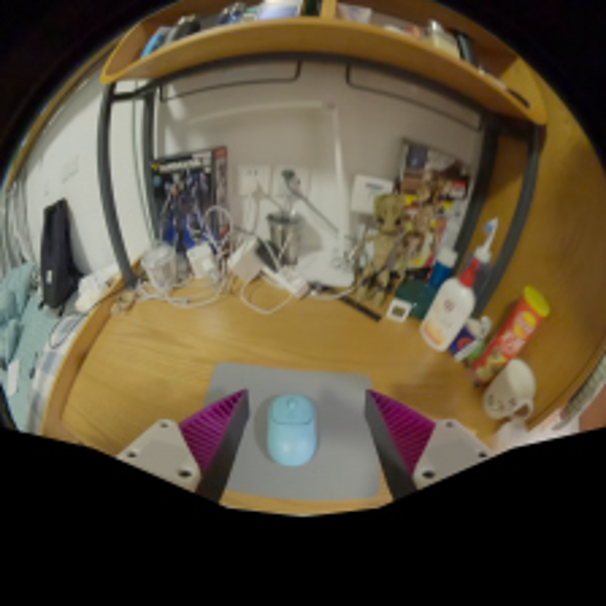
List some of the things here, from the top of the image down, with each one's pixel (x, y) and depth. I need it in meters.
- wooden mannequin figure: [388, 209]; 0.437 m
- metal mesh pen holder: [285, 231]; 0.514 m
- white power adapter: [201, 258]; 0.525 m
- white power adapter: [244, 261]; 0.505 m
- white power strip: [288, 277]; 0.516 m
- light blue computer mouse: [290, 417]; 0.279 m
- gray mouse pad: [344, 466]; 0.264 m

